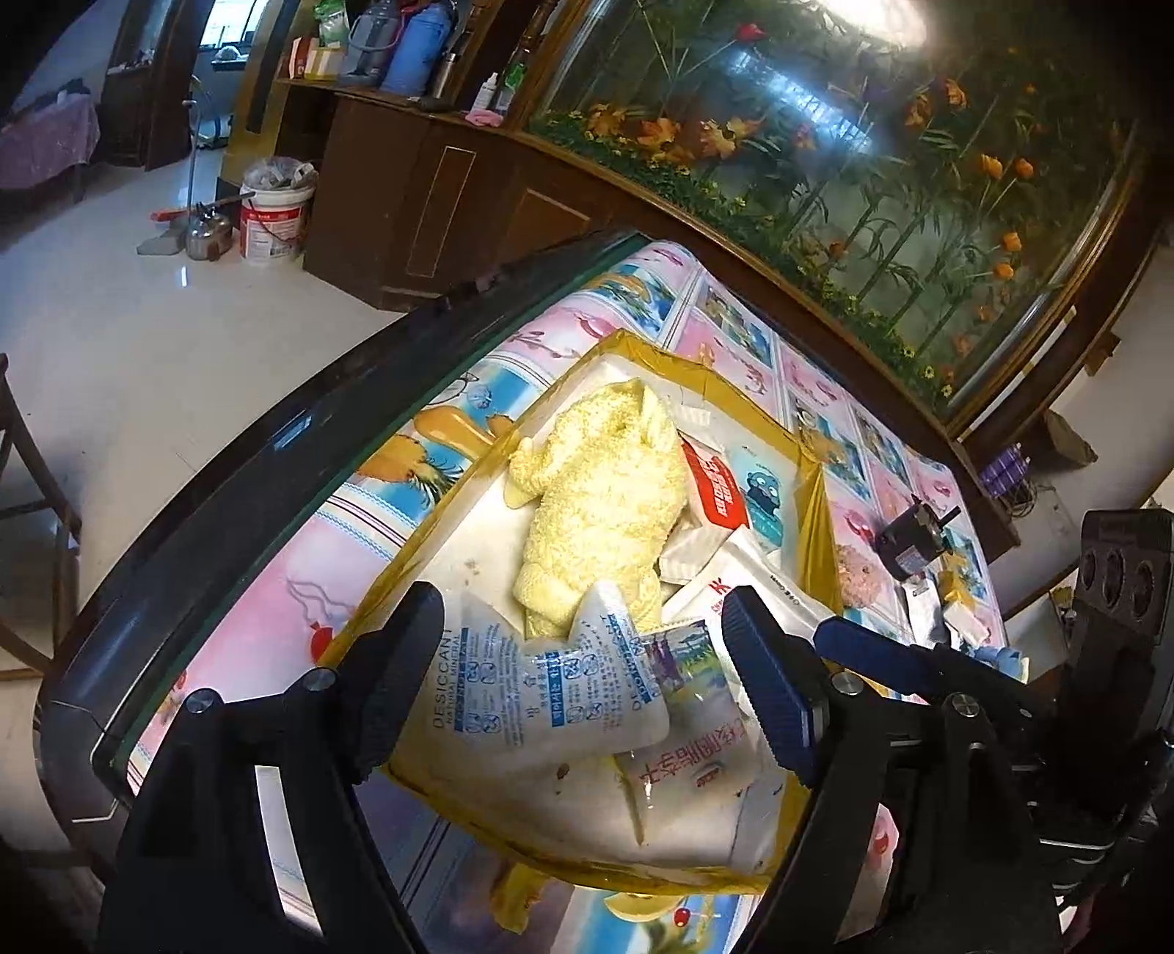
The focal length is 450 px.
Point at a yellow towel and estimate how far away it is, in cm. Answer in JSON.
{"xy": [602, 500], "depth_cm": 18.3}
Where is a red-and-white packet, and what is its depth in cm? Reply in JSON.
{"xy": [716, 492], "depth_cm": 23.5}
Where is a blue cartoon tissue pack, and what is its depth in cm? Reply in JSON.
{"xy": [766, 502], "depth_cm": 28.2}
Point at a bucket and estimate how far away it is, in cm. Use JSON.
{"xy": [275, 220], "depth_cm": 117.8}
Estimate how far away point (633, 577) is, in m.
0.18
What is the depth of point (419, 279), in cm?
143.6
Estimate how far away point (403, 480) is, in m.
0.19
